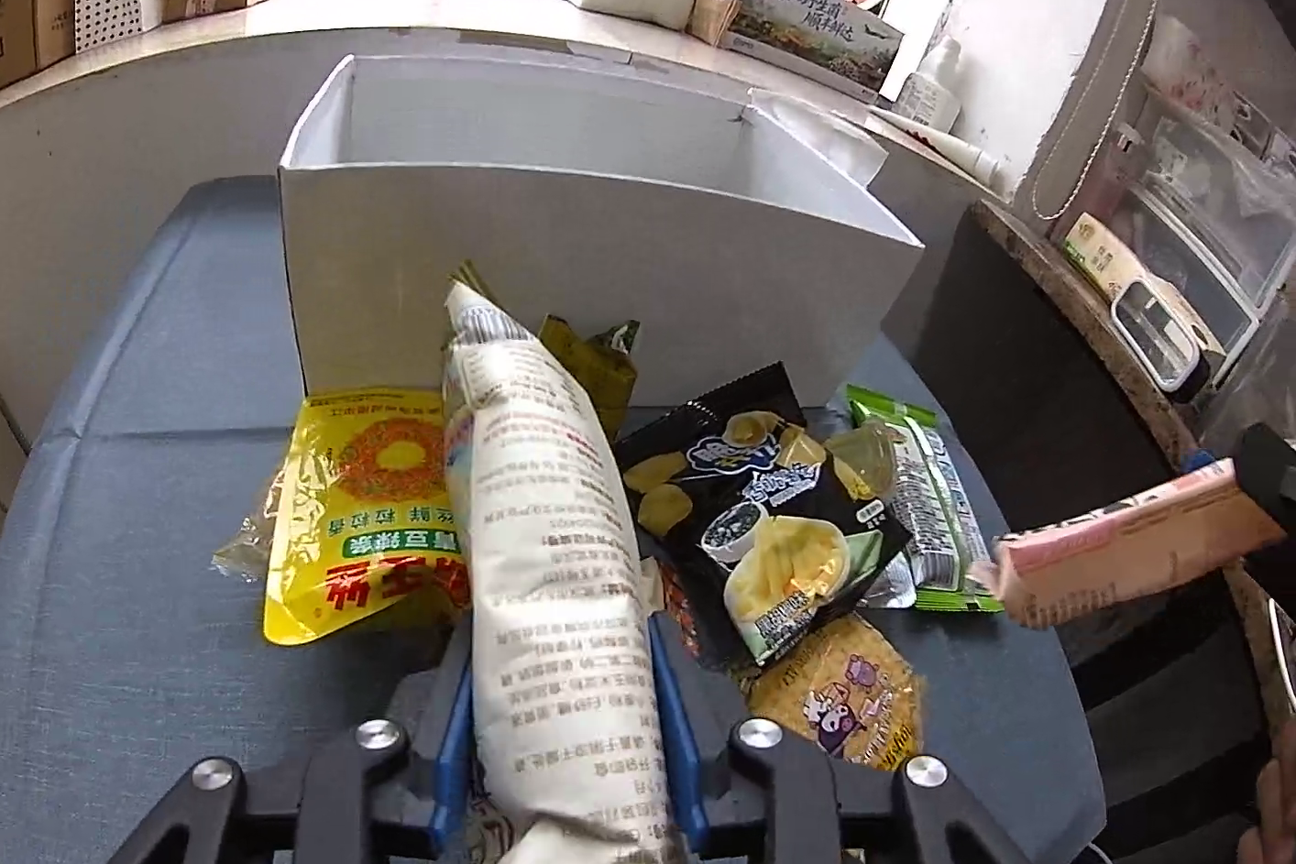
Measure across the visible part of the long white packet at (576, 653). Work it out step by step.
True span ≈ 3.1 cm
Edges: (471, 660), (649, 649)
Span in the image = sqrt((649 - 471)^2 + (660 - 649)^2) = 178 px
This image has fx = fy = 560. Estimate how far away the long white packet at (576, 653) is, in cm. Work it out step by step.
Distance from the camera = focal length * true span / span in the image = 560 * 3.1 / 178 = 9.8 cm
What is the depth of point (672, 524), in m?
0.22
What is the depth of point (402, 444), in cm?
20.0
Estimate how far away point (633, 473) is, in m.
0.23
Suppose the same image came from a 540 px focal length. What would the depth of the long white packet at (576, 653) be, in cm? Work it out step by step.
Distance from the camera = focal length * true span / span in the image = 540 * 3.1 / 178 = 9.4 cm
